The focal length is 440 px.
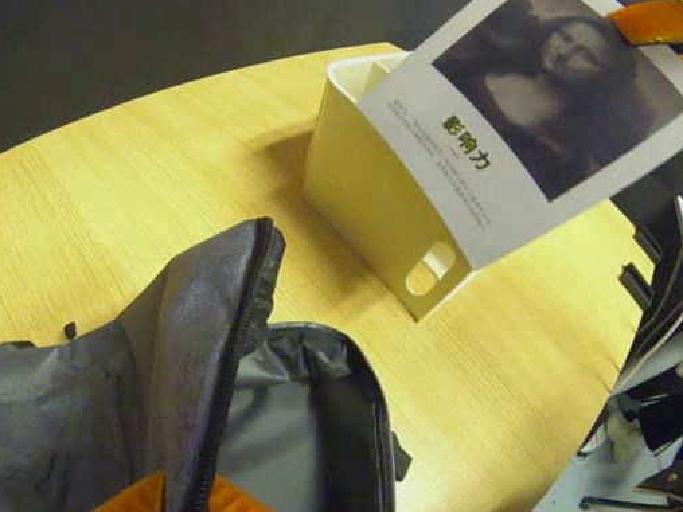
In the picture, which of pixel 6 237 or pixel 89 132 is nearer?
pixel 6 237

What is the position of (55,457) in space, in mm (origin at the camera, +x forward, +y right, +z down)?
(248, -214, 184)

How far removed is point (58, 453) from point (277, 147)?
0.508 m

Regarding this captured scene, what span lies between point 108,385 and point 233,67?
63.2 cm

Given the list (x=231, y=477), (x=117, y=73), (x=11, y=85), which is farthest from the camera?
(x=117, y=73)

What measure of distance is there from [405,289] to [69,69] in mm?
510

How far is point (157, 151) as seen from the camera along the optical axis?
0.521m

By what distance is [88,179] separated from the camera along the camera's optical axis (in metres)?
0.458

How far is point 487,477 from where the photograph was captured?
401mm

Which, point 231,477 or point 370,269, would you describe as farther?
point 370,269

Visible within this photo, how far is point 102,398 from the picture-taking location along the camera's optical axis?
0.294 m

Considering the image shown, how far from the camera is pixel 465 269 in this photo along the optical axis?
0.397 metres

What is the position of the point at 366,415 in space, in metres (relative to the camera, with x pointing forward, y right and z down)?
(0.316, 0.026, 0.137)

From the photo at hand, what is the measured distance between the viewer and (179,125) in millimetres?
565

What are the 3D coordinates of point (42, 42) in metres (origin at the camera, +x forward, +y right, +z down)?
(0.358, -0.307, -0.306)

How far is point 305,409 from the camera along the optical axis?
34.8 centimetres

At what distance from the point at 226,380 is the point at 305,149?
0.532m

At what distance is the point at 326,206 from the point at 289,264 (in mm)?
97

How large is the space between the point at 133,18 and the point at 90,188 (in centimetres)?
27.2

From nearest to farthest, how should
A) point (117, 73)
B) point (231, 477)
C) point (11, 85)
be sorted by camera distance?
point (231, 477) < point (11, 85) < point (117, 73)

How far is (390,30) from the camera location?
792 millimetres

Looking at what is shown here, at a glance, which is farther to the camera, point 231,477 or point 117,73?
point 117,73

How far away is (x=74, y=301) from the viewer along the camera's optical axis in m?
0.360
